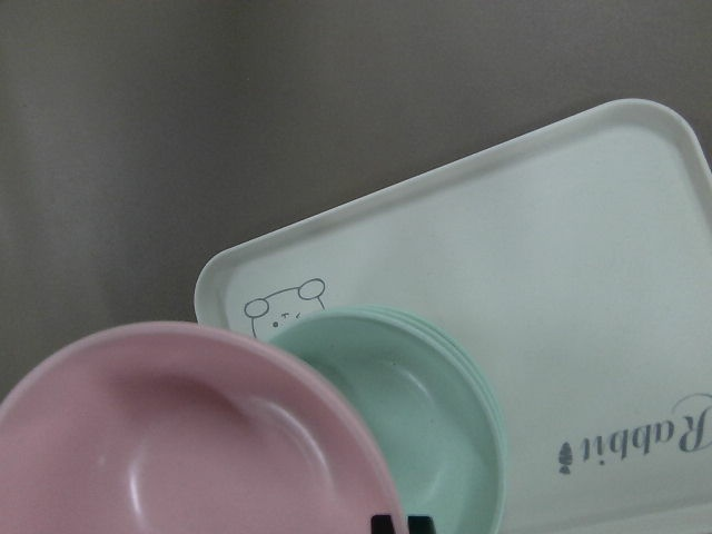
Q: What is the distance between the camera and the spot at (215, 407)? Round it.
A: 19 centimetres
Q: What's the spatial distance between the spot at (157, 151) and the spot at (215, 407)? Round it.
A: 24 centimetres
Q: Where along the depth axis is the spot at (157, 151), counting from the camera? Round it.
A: 37 centimetres
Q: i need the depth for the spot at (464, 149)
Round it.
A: 30 centimetres
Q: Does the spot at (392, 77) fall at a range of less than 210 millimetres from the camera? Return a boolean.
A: False
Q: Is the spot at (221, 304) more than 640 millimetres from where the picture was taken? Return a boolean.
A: False
